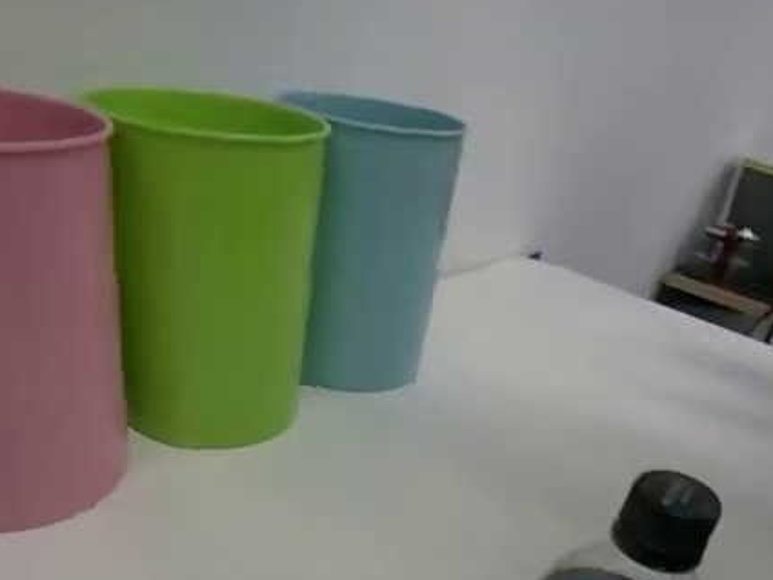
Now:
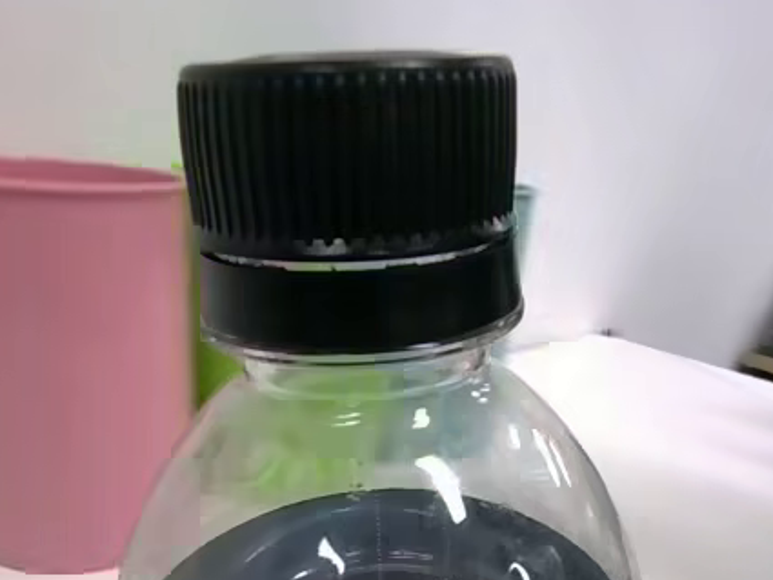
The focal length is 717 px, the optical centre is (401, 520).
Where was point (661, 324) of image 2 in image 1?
[586, 246]
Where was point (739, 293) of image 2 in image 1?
[662, 214]
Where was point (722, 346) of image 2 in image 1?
[644, 267]
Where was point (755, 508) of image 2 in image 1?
[661, 452]
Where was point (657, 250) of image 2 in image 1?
[585, 171]
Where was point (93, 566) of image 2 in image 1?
[26, 524]
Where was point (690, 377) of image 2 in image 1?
[610, 308]
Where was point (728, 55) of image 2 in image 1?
out of view
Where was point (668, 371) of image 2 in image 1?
[590, 302]
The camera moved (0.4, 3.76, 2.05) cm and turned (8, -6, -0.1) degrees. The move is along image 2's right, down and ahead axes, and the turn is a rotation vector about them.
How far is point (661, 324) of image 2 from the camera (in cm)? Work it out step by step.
In image 1: (586, 246)
Lens distortion: small
Without the rotation = (586, 246) rotated by (-8, 6, 0.1) degrees = (659, 349)
Shift in y = 349 - 324 = 25 px
Pixels from centre = 349 - 520 = -171 px
Depth = (focal length * move down - pixels from centre * move ahead) / shift = (717 * 3.76 - (-171) * 2.05) / 25 = (2695.92 - (-350.55)) / 25 = 3046.47 / 25 = 121.9 cm
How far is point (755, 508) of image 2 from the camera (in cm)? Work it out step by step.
In image 1: (661, 452)
Lens distortion: small
Without the rotation = (661, 452) rotated by (-8, 6, 0.1) degrees = (749, 552)
Shift in y = 552 - 508 = 44 px
Pixels from centre = 552 - 520 = 32 px
Depth = (focal length * move down - pixels from centre * move ahead) / shift = (717 * 3.76 - 32 * 2.05) / 44 = (2695.92 - 65.6) / 44 = 2630.32 / 44 = 59.8 cm
